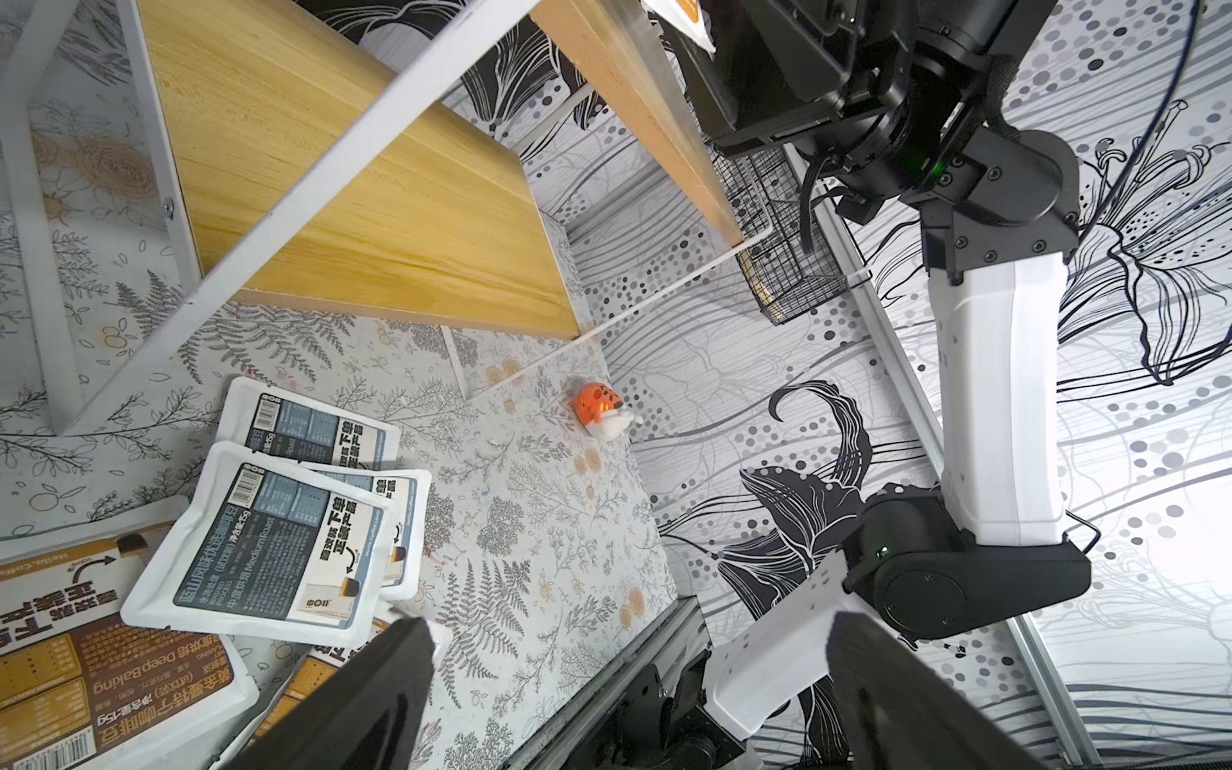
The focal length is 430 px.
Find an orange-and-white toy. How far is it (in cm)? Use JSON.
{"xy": [600, 407], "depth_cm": 65.4}
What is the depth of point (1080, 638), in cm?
57.3
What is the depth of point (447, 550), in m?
0.407
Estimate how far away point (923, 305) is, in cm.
66.7
